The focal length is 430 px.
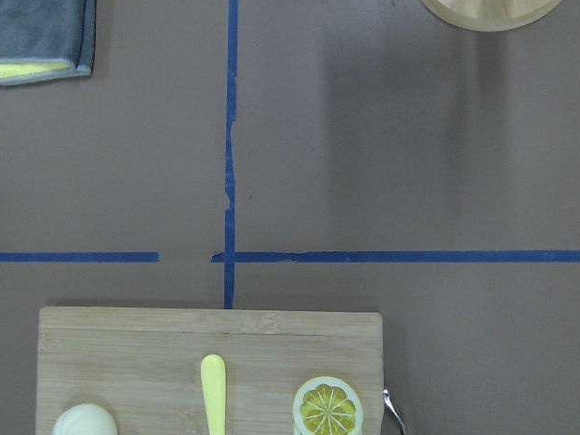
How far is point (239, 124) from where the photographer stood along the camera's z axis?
1.373 ft

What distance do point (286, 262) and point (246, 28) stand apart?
23.0 centimetres

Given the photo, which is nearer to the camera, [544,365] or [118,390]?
[544,365]

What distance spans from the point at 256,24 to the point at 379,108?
14.6 cm

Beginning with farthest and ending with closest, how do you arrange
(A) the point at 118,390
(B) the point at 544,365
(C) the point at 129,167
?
(C) the point at 129,167
(A) the point at 118,390
(B) the point at 544,365

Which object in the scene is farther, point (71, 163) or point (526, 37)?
point (71, 163)

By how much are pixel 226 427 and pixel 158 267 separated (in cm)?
16.0

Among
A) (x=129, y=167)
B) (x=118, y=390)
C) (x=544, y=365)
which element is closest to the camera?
(x=544, y=365)

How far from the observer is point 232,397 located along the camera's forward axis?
1.264 ft

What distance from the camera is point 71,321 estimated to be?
0.420 metres

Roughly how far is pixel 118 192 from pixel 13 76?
17.1 cm

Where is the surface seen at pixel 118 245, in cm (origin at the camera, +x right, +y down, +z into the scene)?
(-17.1, 2.8, 43.4)

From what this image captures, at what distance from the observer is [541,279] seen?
0.363 m

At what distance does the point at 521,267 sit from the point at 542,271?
1.7cm

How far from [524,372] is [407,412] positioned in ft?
0.337

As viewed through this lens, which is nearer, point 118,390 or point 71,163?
point 118,390

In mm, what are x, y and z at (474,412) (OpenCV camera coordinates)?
(156, 166, 365)

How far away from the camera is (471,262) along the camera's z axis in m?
0.374

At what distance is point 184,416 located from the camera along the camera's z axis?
0.392 metres

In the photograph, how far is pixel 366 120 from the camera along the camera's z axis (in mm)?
397

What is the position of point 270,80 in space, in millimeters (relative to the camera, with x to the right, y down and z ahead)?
(-18, -132, 416)

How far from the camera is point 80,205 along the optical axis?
444mm

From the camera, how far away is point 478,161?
14.87 inches
